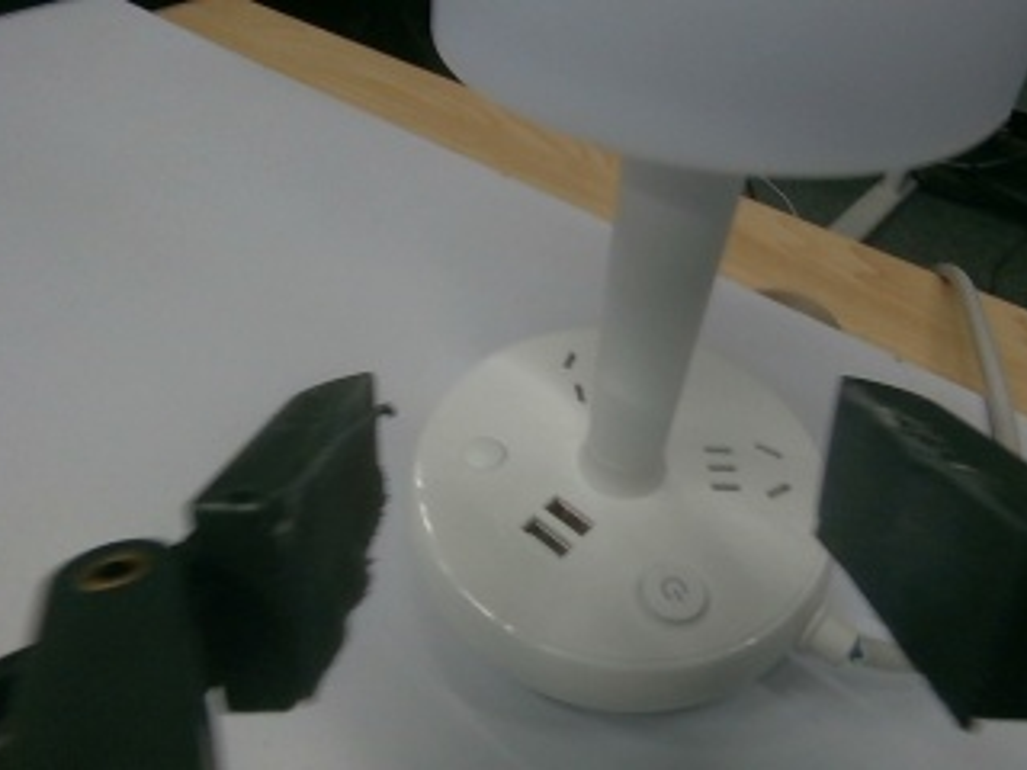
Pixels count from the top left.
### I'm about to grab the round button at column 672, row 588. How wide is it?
16 millimeters

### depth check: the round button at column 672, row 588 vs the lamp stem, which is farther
the round button

